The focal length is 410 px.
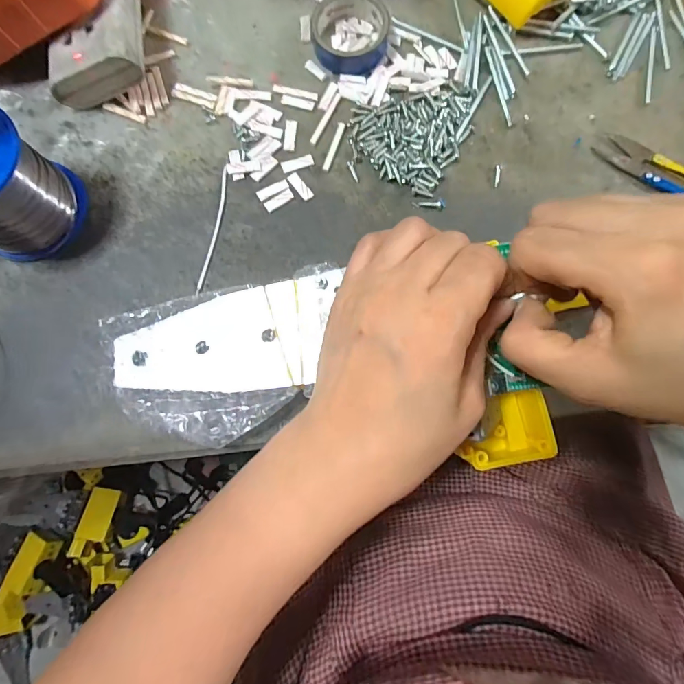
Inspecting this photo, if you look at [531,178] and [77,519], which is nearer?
[531,178]

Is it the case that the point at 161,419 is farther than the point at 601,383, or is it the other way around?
the point at 161,419

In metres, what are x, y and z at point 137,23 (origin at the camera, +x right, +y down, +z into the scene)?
(-0.129, -0.201, 0.232)

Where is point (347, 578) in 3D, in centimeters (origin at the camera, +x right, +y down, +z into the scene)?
(0.4, 17.6, 33.6)

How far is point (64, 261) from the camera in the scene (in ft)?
0.81

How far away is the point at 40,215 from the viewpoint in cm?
22.7

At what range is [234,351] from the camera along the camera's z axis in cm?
22.3

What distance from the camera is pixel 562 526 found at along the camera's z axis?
365mm

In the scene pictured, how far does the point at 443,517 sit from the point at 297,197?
0.916ft

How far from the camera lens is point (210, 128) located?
10.23 inches

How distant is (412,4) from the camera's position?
276 millimetres

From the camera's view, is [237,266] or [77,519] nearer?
[237,266]

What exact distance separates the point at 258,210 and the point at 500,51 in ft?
0.67

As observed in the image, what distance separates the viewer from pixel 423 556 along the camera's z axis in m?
0.33

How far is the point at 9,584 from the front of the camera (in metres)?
0.87

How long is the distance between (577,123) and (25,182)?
0.35 m

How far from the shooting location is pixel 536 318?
17.5 cm

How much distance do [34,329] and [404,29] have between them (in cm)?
31.3

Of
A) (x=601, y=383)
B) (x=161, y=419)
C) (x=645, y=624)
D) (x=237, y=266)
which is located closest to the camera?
(x=601, y=383)

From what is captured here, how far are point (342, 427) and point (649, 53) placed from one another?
34.5cm

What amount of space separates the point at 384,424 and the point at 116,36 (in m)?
0.27

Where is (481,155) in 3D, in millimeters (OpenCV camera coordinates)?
(94, -127, 263)

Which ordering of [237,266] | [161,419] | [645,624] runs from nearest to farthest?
[161,419] < [237,266] < [645,624]
